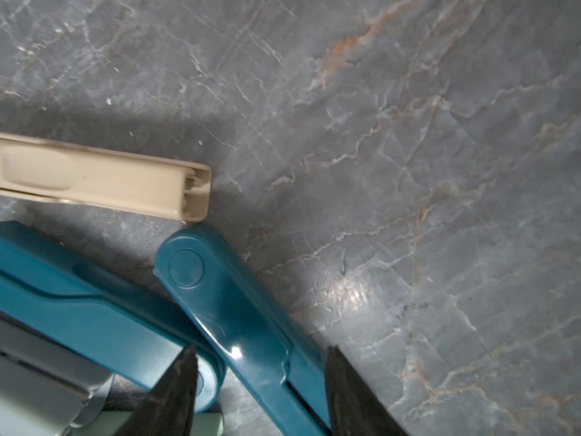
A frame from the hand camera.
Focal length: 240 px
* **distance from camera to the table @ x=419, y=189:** 14 cm.
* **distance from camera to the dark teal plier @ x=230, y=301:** 11 cm.
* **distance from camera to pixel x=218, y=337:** 11 cm.
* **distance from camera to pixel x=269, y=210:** 13 cm.
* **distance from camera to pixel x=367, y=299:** 14 cm.
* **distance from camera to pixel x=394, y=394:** 15 cm.
